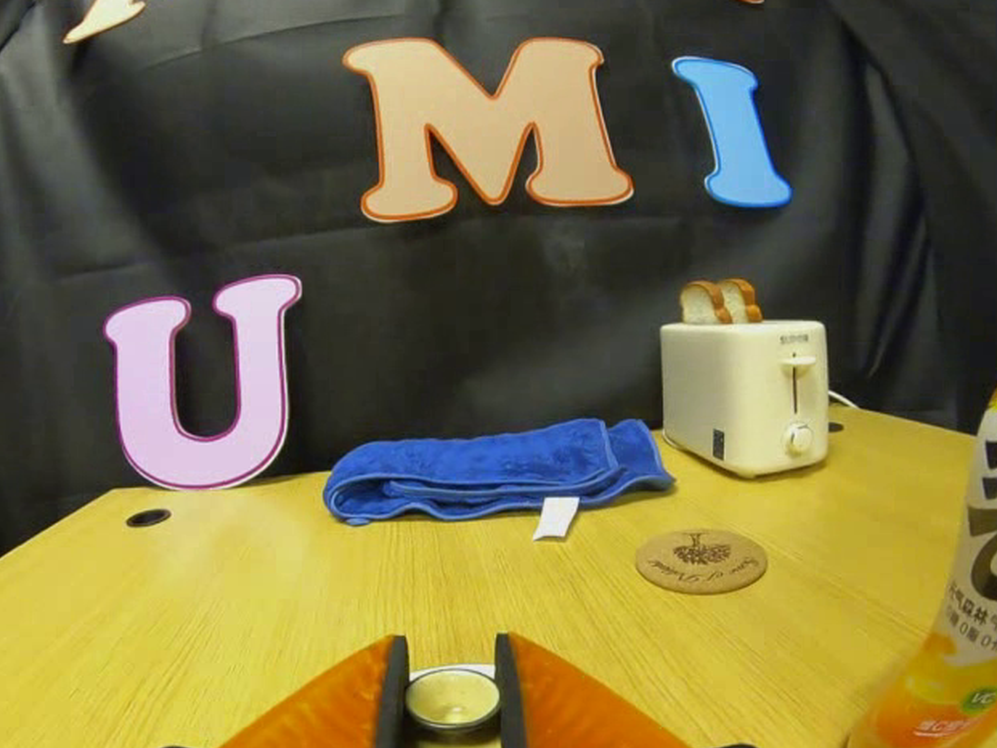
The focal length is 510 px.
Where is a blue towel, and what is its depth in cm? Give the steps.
Pixel: (492, 467)
Endpoints: (327, 504), (664, 467)
Span in pixels = √((664 - 327)² + (504 - 467)²) = 339 px
Physical span ≈ 32.1 cm
Depth = focal length × physical span / span in pixels = 510 × 32.1 / 339 = 48.3 cm
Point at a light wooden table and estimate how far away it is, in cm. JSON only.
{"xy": [199, 615], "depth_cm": 29.4}
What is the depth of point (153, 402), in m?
0.562
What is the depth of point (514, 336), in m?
0.606
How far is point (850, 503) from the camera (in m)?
0.346
